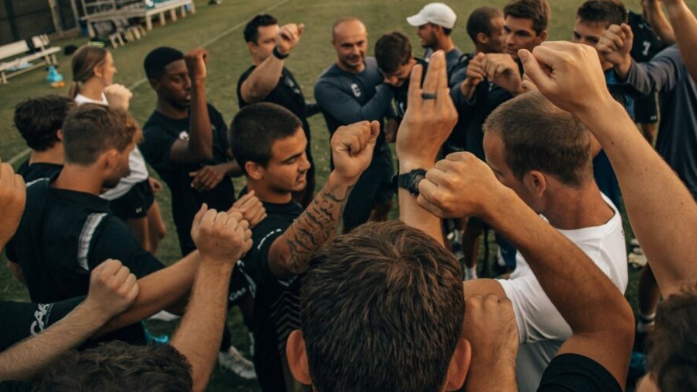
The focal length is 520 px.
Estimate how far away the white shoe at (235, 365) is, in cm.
395.7
